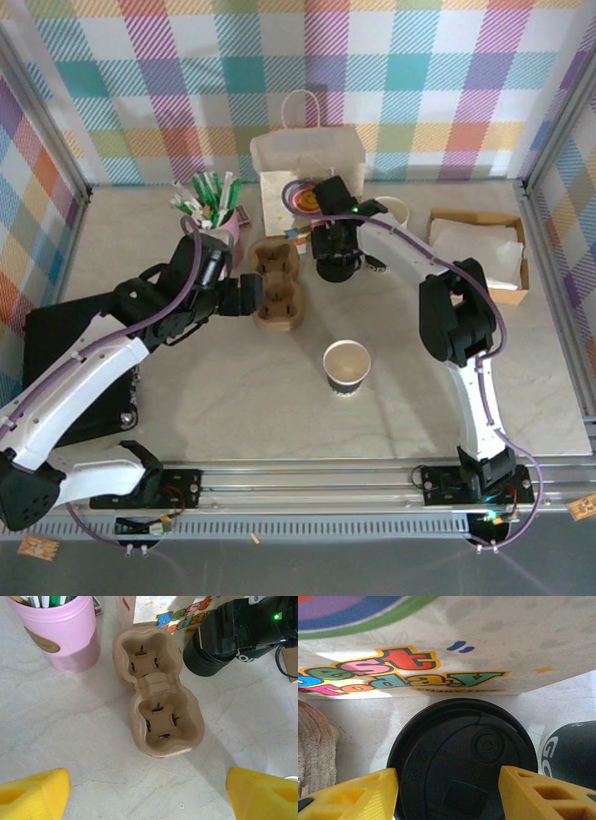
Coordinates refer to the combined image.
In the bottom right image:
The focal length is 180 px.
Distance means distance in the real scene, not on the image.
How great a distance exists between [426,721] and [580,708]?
5.86 inches

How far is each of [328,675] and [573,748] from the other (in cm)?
14.8

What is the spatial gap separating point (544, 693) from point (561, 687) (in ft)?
0.056

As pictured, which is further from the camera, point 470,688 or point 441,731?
point 470,688

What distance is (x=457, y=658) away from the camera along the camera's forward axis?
7.2 centimetres

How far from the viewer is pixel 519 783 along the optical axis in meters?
0.071

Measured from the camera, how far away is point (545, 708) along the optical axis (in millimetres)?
166

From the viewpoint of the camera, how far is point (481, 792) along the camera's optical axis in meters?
0.096

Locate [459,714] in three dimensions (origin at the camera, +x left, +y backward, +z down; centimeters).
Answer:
(-0.8, -9.7, 0.3)

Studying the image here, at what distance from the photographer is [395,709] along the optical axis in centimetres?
17.3

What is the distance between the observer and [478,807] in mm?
95

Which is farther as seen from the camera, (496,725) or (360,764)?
(360,764)

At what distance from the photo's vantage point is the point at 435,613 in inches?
1.75

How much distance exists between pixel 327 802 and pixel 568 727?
6.28 inches

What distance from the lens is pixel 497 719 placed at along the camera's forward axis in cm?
9.5

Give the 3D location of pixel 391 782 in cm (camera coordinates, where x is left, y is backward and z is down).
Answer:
(2.5, -8.4, 3.4)

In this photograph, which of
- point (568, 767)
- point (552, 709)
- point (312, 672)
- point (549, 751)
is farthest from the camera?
point (552, 709)

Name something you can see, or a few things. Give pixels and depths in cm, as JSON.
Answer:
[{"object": "takeout coffee", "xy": [461, 759], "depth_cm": 9.4}, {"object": "printed white paper bag", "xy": [451, 647], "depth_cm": 6.1}]
